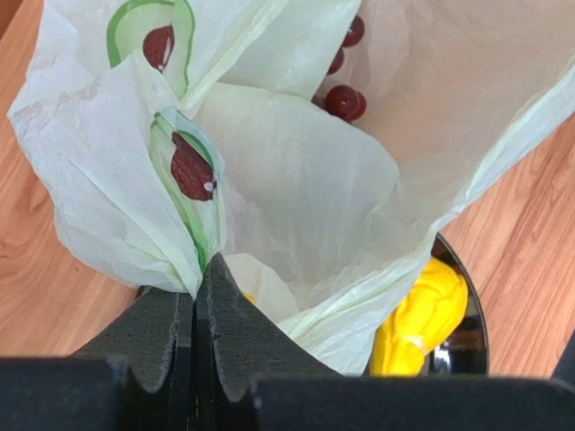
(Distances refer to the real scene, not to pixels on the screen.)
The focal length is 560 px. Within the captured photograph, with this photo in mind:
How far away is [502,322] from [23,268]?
1.050 ft

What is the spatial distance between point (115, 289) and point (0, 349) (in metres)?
0.083

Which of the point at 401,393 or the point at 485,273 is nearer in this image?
the point at 401,393

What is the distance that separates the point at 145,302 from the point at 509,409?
0.076m

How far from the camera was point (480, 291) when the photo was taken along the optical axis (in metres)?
0.400

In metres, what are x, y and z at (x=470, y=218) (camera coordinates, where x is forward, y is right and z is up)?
(0.399, 0.121, -0.001)

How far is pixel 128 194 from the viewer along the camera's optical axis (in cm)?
12.7

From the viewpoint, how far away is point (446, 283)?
1.052 ft

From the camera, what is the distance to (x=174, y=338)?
8.5 cm

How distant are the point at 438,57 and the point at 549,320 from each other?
0.632ft

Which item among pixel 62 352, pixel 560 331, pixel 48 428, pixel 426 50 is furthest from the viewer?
pixel 560 331

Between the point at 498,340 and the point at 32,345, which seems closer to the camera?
the point at 32,345

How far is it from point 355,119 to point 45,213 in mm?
210

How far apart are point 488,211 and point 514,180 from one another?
0.029m

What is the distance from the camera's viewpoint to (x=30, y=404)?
0.030 metres

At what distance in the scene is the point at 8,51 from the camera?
0.338m

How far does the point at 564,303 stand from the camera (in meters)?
0.411

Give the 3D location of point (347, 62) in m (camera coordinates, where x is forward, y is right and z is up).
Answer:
(0.378, 0.039, 0.103)

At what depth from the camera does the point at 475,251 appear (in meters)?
0.399

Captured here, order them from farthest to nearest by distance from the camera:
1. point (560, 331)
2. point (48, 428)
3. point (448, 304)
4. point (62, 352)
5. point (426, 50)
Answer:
1. point (560, 331)
2. point (426, 50)
3. point (62, 352)
4. point (448, 304)
5. point (48, 428)

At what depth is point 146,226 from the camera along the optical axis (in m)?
0.125

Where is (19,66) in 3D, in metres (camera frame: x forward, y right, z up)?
(0.340, -0.177, 0.099)
